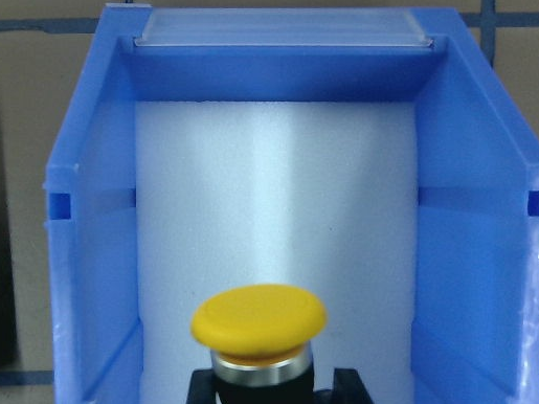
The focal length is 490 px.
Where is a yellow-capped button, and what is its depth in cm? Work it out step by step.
Location: (253, 323)
Edges: (193, 334), (326, 312)
Size in pixels = √((326 − 193)² + (334 − 312)²) = 135 px
True size ≈ 4.2 cm
Distance = focal length × true size ÷ size in pixels = 490 × 4.2 ÷ 135 = 15.2 cm
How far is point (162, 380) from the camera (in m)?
0.303
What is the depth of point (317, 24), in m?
0.267
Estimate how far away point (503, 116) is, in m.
0.212
